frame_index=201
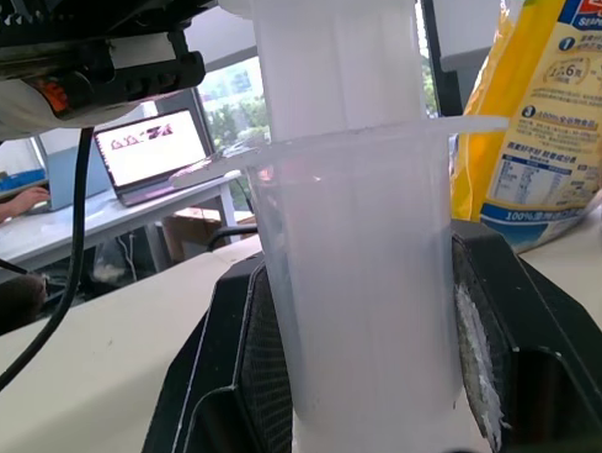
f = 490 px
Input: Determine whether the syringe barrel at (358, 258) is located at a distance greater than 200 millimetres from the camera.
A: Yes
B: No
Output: B
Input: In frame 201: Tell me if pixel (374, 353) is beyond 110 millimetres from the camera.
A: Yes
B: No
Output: B
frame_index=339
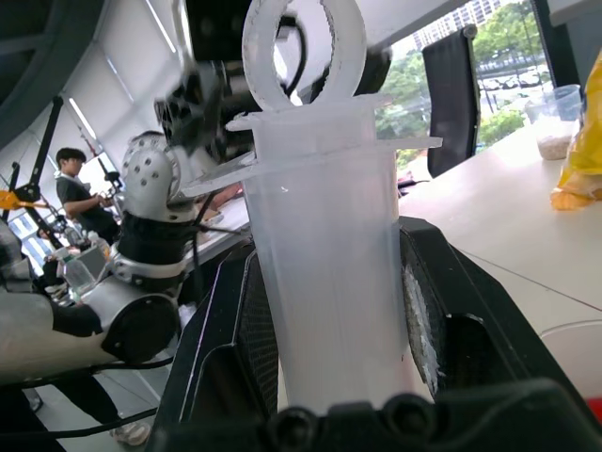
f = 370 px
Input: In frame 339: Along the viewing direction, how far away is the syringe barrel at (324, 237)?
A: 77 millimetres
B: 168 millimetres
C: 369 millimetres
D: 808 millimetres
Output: A
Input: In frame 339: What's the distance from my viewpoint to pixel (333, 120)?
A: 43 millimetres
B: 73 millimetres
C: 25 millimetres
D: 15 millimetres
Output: B
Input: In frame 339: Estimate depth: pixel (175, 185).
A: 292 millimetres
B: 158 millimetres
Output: A
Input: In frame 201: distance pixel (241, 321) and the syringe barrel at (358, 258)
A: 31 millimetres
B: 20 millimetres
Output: B
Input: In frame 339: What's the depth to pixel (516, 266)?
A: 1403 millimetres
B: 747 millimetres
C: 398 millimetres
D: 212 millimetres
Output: C
